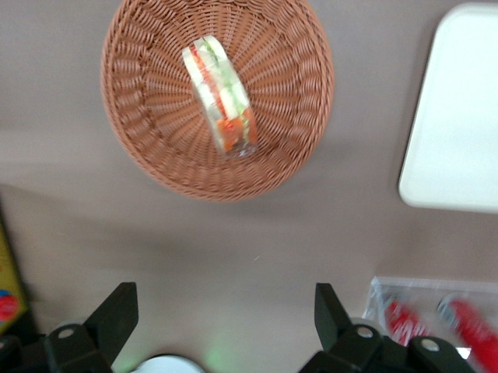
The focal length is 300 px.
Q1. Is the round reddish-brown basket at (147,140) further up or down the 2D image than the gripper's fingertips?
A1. up

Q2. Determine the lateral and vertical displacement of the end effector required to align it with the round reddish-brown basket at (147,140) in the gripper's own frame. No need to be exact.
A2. 134 millimeters to the left, 79 millimeters up

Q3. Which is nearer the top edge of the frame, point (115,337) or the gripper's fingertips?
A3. the gripper's fingertips

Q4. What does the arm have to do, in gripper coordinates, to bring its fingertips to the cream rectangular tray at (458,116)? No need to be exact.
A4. 305 millimeters to the right, 111 millimeters up, 277 millimeters forward

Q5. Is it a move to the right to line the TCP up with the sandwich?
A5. no

